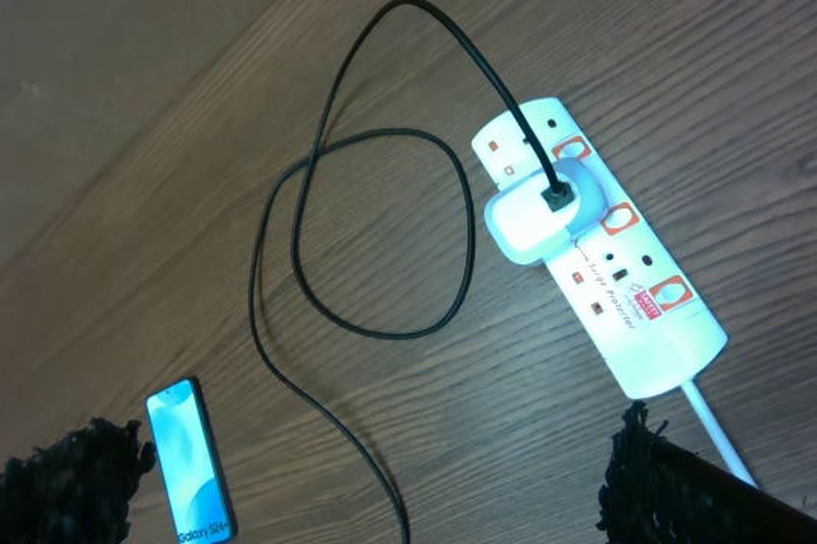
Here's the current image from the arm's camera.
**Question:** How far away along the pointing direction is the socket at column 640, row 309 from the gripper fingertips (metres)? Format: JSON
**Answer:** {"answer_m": 0.188}

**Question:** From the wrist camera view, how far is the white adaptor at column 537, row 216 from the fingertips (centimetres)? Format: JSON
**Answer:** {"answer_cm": 23.4}

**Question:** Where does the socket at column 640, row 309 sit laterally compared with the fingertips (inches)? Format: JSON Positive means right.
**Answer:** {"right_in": 6.2}

